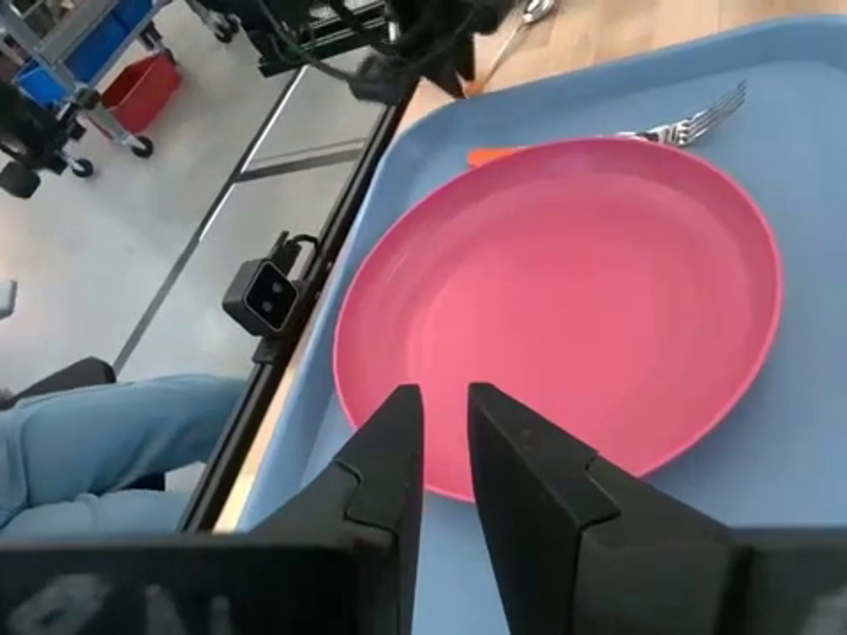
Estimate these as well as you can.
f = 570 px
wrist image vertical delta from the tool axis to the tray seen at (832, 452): 8 centimetres down
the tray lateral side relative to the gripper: Right
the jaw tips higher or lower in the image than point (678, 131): Lower
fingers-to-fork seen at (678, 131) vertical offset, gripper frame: 4 centimetres up
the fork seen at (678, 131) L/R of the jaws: Right
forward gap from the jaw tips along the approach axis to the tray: 11 centimetres
